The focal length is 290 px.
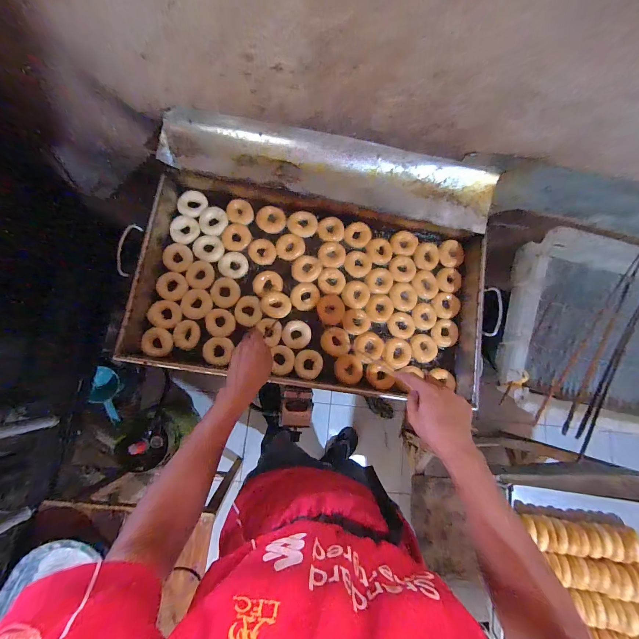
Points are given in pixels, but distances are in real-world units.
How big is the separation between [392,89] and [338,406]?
4.128 ft

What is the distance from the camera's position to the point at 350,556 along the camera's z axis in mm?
328

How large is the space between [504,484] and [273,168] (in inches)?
38.91

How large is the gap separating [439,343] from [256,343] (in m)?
0.49

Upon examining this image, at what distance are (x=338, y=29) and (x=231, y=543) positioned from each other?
0.82m

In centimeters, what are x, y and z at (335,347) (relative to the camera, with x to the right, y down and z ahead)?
(4.3, 7.4, 76.3)

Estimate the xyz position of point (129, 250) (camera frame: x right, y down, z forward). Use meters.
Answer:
(-0.425, -0.154, 0.655)

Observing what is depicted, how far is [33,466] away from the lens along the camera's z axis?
71.3 cm

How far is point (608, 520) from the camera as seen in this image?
0.73m

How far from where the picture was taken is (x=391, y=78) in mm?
545

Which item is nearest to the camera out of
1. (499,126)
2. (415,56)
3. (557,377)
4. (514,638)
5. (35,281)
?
(514,638)

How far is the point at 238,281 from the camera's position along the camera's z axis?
757 mm

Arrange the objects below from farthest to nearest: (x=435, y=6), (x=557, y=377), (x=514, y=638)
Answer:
1. (x=557, y=377)
2. (x=435, y=6)
3. (x=514, y=638)

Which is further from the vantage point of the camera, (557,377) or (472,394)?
(557,377)

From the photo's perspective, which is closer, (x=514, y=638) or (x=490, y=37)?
(x=514, y=638)

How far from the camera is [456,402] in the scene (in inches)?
18.57

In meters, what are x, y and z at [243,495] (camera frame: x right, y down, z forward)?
(-0.139, 0.320, 0.533)

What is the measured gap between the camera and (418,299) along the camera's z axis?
0.80 metres

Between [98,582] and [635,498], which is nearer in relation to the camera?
[98,582]

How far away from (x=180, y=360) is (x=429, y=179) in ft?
2.53

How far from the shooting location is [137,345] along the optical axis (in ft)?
2.26

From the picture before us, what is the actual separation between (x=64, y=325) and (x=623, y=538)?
4.913ft

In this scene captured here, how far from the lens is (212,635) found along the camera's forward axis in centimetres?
21.8
